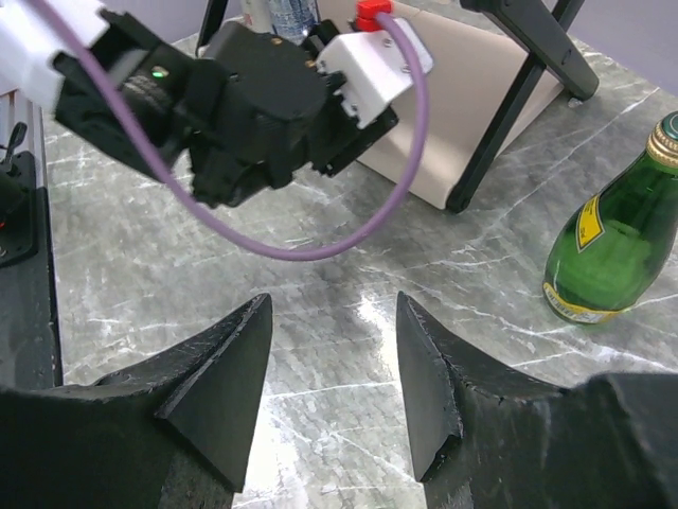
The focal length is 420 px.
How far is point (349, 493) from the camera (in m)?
0.306
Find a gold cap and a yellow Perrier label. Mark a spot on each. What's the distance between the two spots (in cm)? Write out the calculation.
Gold cap: pixel (662, 142), depth ~ 20.8 cm
Yellow Perrier label: pixel (589, 225), depth ~ 26.7 cm
Difference across the image ~ 3.8 cm
Depth difference = 26.7 - 20.8 = 5.9 cm
Distance = sqrt(difference across the image**2 + depth difference**2) = sqrt(3.8**2 + 5.9**2) = 7.0 cm
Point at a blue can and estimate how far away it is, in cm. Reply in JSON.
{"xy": [292, 18], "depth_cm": 44.3}
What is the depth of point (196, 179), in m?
0.291
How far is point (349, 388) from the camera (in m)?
0.347
